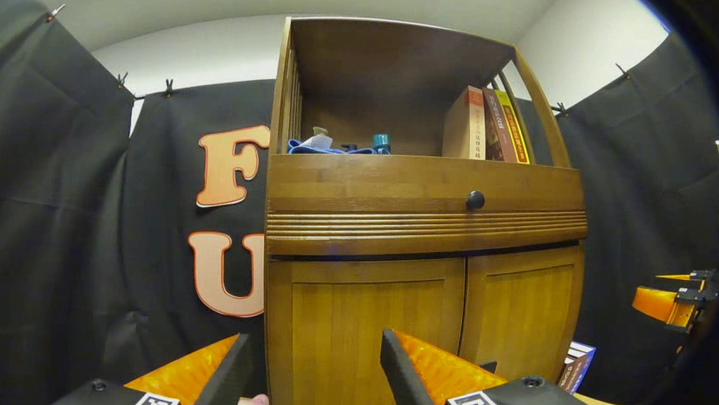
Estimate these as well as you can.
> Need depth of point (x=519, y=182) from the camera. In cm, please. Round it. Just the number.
41
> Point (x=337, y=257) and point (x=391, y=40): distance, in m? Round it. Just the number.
0.64
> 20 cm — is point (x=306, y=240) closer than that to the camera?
nope
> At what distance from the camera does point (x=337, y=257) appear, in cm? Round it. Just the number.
36
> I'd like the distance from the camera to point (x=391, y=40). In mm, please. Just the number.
626
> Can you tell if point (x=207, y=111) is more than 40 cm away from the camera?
yep
